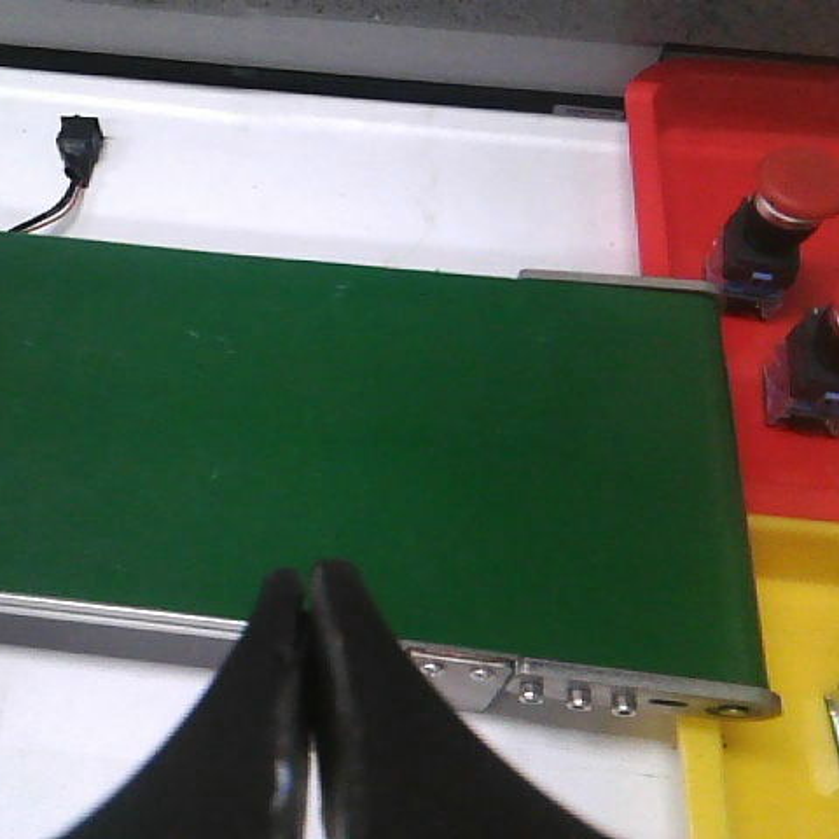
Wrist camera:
### After turning this image 90 degrees to the right, is the yellow tray at pixel (764,778) in the top or bottom half?
[A] bottom [B] top
A

### With pixel columns counted from the left edge, is the red button at pixel (806,184)'s column minus the centre column negative or positive?
[A] negative [B] positive
B

### Should the camera swing left or right to bring the yellow tray at pixel (764,778) toward the centre of the view?
[A] right [B] left
A

### In the camera view, is neither 'the gripper is right of the red button at pixel (806,184)' nor 'the red button at pixel (806,184) is left of the gripper' false?
[A] yes [B] no
B

